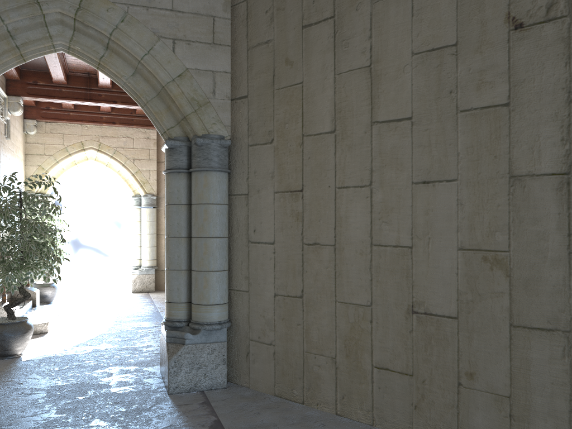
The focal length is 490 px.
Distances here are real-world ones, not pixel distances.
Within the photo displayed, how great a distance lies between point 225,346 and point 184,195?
1.10m

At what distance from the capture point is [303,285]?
3.13m

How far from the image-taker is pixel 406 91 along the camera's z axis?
2.63 metres

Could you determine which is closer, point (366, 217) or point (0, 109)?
point (366, 217)

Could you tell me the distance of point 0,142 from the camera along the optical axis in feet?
20.8

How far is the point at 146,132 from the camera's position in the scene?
8.87 meters

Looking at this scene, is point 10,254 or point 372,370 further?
point 10,254

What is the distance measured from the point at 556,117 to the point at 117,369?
3459 millimetres

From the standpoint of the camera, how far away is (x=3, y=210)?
14.7ft

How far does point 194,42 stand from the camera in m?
3.38

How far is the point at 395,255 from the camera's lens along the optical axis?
2.69 meters

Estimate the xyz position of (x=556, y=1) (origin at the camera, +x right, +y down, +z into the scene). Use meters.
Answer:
(1.18, -1.02, 2.15)

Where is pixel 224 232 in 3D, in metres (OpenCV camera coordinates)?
(-0.43, -0.03, 3.46)

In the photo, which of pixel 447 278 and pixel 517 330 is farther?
pixel 447 278

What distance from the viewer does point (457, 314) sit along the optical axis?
8.06 feet

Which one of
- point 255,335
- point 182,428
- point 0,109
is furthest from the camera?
point 0,109

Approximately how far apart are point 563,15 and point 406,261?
1317 millimetres

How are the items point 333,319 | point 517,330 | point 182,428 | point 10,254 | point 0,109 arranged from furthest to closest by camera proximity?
point 0,109 → point 10,254 → point 333,319 → point 182,428 → point 517,330

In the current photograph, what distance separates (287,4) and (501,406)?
8.70ft

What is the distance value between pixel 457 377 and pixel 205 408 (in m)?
1.53

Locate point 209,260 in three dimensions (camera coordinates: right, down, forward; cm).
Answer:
(-52, 16, 340)

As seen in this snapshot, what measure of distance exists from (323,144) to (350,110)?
263mm

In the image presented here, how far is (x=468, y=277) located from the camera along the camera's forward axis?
2.42 meters
